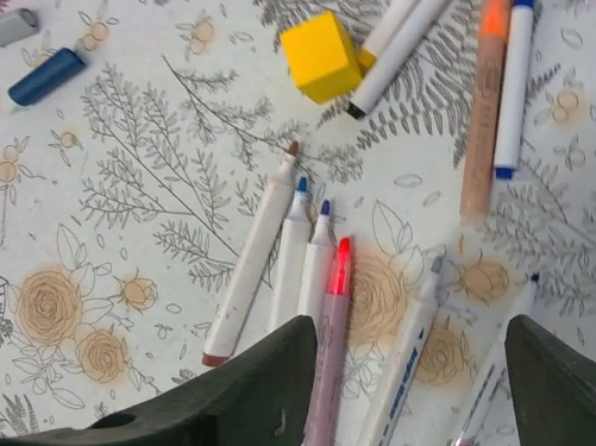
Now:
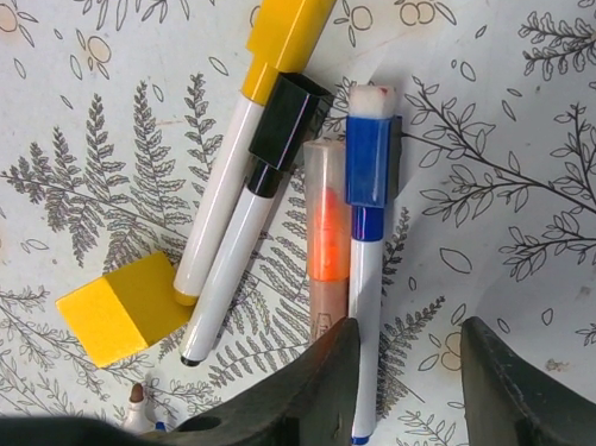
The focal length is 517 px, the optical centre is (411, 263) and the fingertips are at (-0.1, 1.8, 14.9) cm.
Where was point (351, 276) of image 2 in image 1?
[509, 38]
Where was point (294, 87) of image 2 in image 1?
out of view
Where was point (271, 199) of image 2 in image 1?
out of view
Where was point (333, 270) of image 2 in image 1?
[500, 29]
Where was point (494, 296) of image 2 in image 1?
out of view
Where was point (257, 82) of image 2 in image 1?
out of view
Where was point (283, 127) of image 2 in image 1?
out of view
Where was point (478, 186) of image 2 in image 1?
out of view
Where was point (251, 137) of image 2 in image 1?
out of view
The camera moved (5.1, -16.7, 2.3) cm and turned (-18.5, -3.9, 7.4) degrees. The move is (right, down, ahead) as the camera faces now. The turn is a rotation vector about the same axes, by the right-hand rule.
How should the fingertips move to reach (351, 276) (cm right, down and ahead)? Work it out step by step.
In image 1: (509, 38)
Lens distortion: small
Without the rotation = (509, 38) rotated by (18.5, 3.9, -7.4) degrees = (524, -226)
Disparity in y = -226 - 276 = -502 px
Pixels from centre = -226 - 263 = -489 px
Depth = (focal length * move down - pixels from centre * move ahead) / disparity = (517 * (-16.7) - (-489) * 2.3) / (-502) = (-8633.9 - (-1124.7)) / (-502) = -7509.2 / (-502) = 15.0 cm
Right of the camera = (x - centre x) * depth / focal length = (351 - 411) * 15.0 / 517 = -1.7 cm
Down from the camera = (y - centre y) * depth / focal length = (276 - 263) * 15.0 / 517 = 0.4 cm
From the fingertips = (right, down, depth) - fingertips = (-1.7, 0.4, 15.0) - (-0.1, 1.8, 14.9) = (-1.6, -1.4, 0.1) cm
Is that point where the fingertips would close? maybe
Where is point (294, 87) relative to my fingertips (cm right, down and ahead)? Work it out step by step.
In image 1: out of view, so can't triangulate
Estimated depth ≈ 13.0 cm
Right of the camera = (x - centre x) * depth / focal length = (294 - 411) * 13.0 / 517 = -2.9 cm
Down from the camera = (y - centre y) * depth / focal length = (87 - 263) * 13.0 / 517 = -4.4 cm
From the fingertips = (right, down, depth) - fingertips = (-2.9, -4.4, 13.0) - (-0.1, 1.8, 14.9) = (-2.8, -6.2, -1.9) cm
Is that point where the fingertips would close? no
